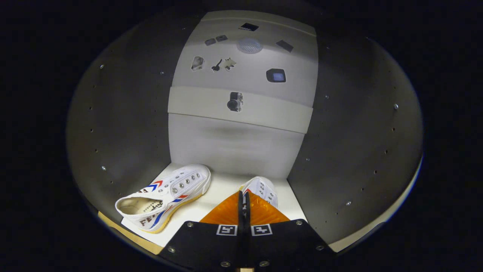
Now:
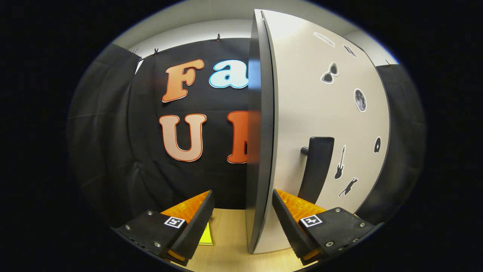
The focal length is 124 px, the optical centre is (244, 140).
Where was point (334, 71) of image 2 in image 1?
moved
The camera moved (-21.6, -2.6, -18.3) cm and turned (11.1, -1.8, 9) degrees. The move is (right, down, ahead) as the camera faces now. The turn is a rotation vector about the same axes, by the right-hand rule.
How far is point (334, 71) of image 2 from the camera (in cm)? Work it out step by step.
Same point in image 1: it moved, so can't triangulate
Depth by eye ≈ 11.3 cm
